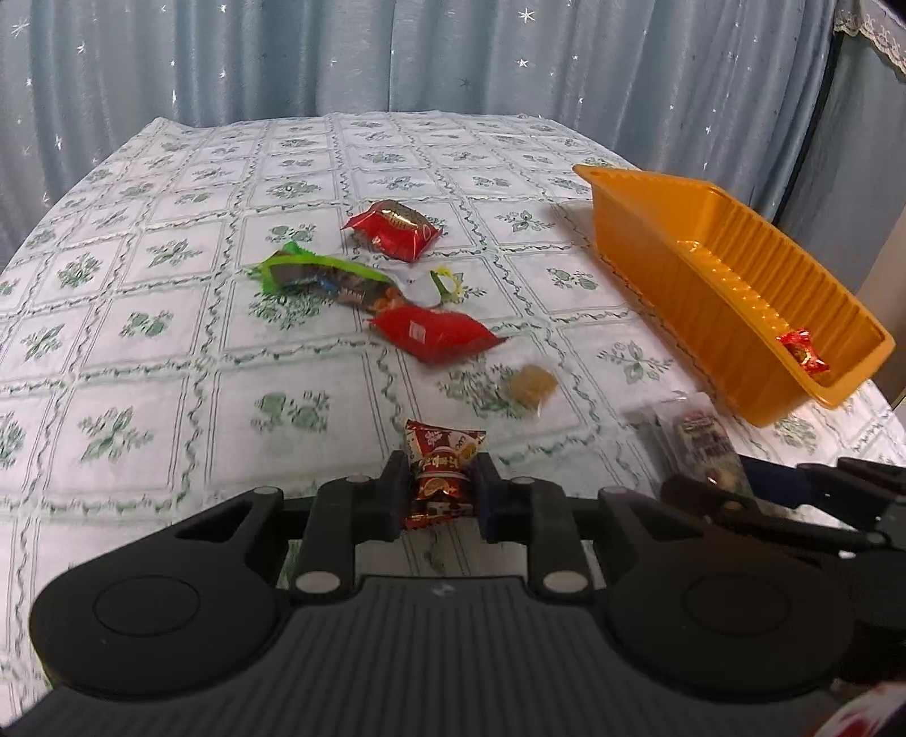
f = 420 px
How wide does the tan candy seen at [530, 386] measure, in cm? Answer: To fit around the tan candy seen at [530, 386], the fingers should spread 2.3cm.
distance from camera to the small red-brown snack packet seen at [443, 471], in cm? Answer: The camera is separated from the small red-brown snack packet seen at [443, 471] by 13.5cm.
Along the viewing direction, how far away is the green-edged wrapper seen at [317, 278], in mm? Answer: In camera coordinates, the green-edged wrapper seen at [317, 278] has a depth of 241mm.
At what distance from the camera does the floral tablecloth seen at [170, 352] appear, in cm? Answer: From where the picture was taken, the floral tablecloth seen at [170, 352] is about 21.3cm away.
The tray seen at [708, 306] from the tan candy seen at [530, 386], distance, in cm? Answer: The direct distance between the tray seen at [708, 306] and the tan candy seen at [530, 386] works out to 12.8cm.
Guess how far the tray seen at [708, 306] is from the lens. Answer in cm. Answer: The tray seen at [708, 306] appears at a camera distance of 22.2cm.
